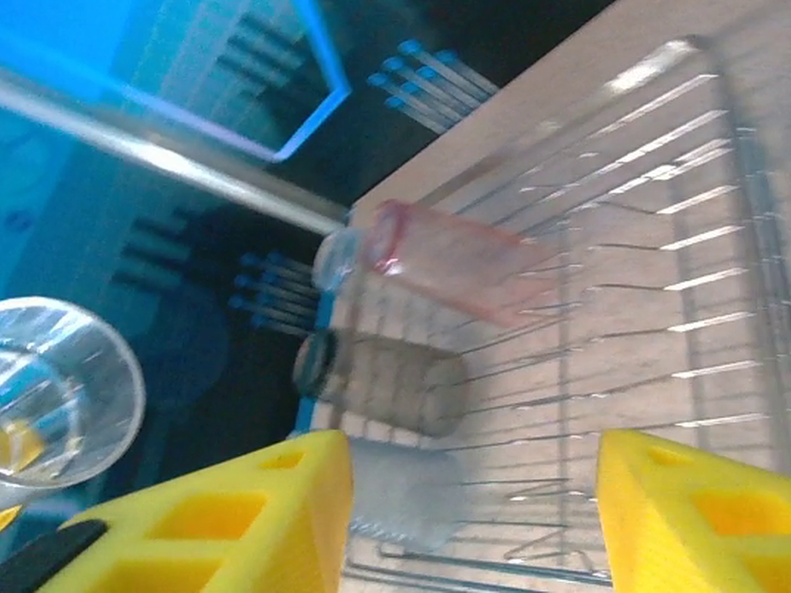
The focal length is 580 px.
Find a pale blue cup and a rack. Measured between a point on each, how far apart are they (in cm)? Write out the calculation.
Pale blue cup: pixel (404, 492), depth ≈ 45.6 cm
Rack: pixel (728, 256), depth ≈ 39.4 cm
Difference across the image ≈ 29.6 cm
Depth difference = 45.6 − 39.4 = 6.2 cm
Straight-line distance = √(difference across the image² + depth difference²) = √(29.6² + 6.2²) = 30.2 cm
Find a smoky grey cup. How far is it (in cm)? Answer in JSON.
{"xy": [382, 387], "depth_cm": 48.5}
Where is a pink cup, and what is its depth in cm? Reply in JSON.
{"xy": [463, 262], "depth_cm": 46.7}
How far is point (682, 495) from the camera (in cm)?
6.8
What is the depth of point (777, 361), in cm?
34.3
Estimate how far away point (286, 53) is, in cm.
71.5
